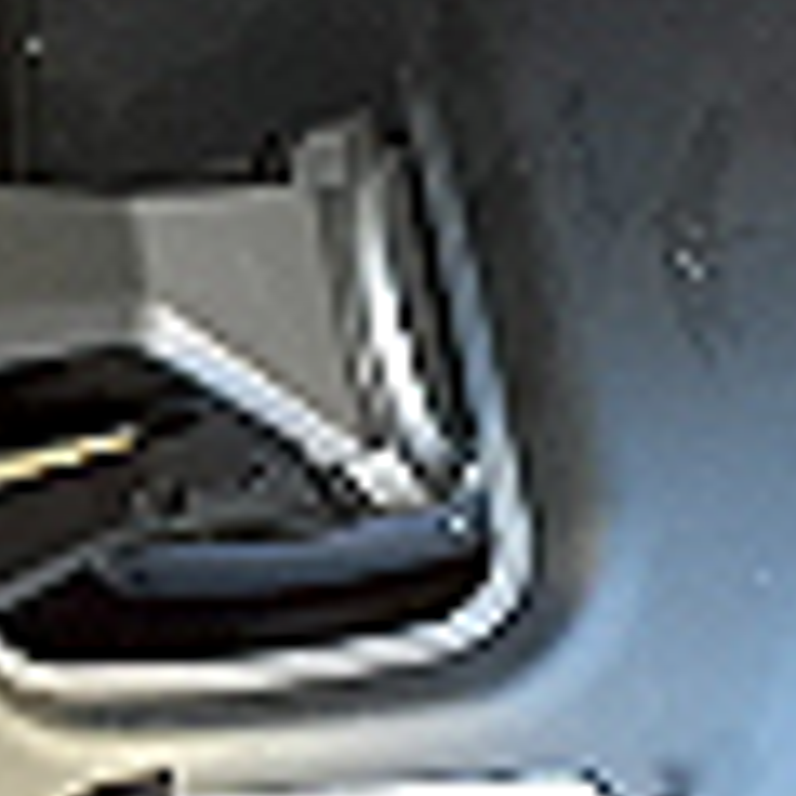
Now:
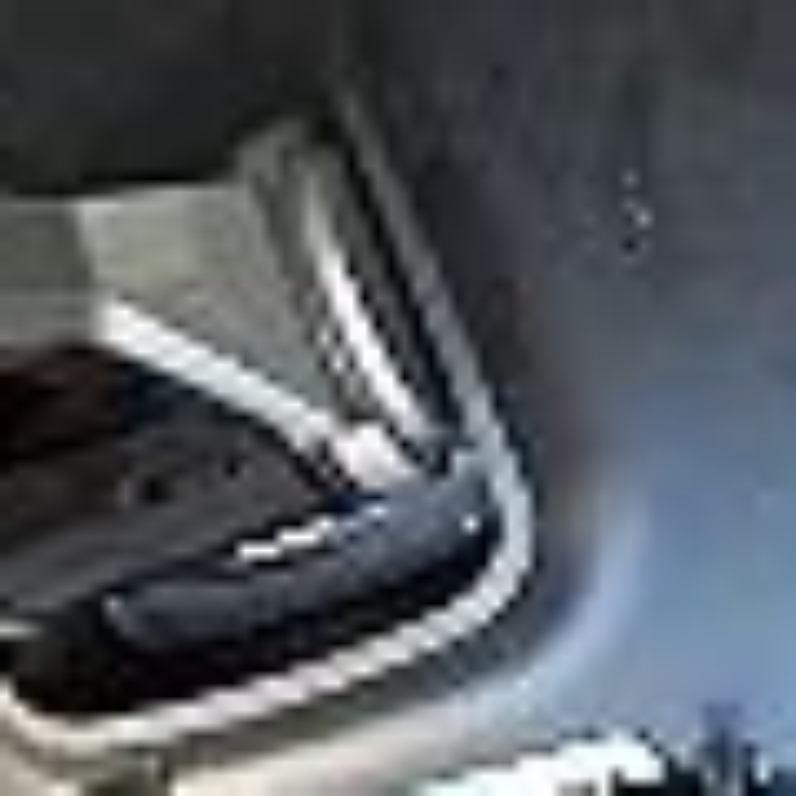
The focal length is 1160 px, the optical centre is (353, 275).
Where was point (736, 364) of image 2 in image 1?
[761, 437]
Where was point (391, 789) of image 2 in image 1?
[349, 782]
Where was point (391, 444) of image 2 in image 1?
[404, 467]
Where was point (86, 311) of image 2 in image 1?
[135, 321]
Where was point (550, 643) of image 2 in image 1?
[527, 674]
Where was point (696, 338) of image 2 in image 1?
[726, 403]
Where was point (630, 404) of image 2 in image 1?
[647, 456]
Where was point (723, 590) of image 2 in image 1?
[705, 655]
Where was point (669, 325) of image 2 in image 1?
[701, 385]
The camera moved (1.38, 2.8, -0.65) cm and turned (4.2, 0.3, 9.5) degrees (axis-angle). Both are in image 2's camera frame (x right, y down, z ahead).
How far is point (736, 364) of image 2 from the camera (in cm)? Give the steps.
Match in image 1: (761, 437)
Lens distortion: small
Corrected for the turn = (761, 437) rotated by (-4.2, -0.3, -9.5) degrees = (787, 454)
Disparity in y = 454 − 364 = 90 px
Pixels from centre = 454 − 275 = 179 px
Depth = (focal length × move down − pixels from centre × move ahead) ÷ disparity = (1160 × 2.8 − 179 × (-0.65)) ÷ 90 = (3248 − (-116.35)) ÷ 90 = 3364.35 ÷ 90 = 37.4 cm
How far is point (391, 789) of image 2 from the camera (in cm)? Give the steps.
Match in image 1: (349, 782)
Lens distortion: small
Corrected for the turn = (349, 782) rotated by (-4.2, -0.3, -9.5) degrees = (437, 880)
Disparity in y = 880 − 789 = 91 px
Pixels from centre = 880 − 275 = 605 px
Depth = (focal length × move down − pixels from centre × move ahead) ÷ disparity = (1160 × 2.8 − 605 × (-0.65)) ÷ 91 = (3248 − (-393.25)) ÷ 91 = 3641.25 ÷ 91 = 40.0 cm
